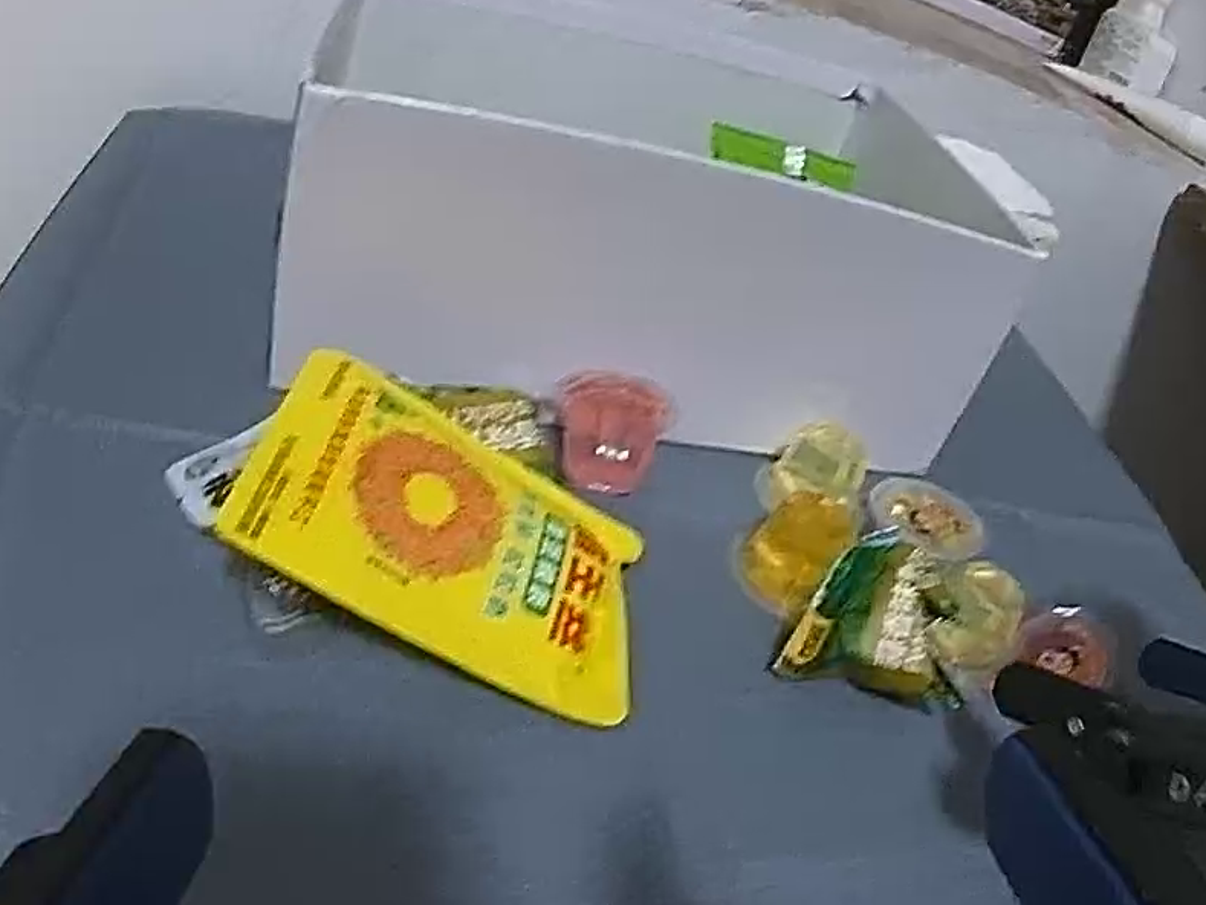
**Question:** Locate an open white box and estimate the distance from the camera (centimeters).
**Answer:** (622,263), 31.8 centimetres

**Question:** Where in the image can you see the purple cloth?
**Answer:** No purple cloth in this image.

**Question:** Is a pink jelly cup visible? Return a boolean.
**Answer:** True

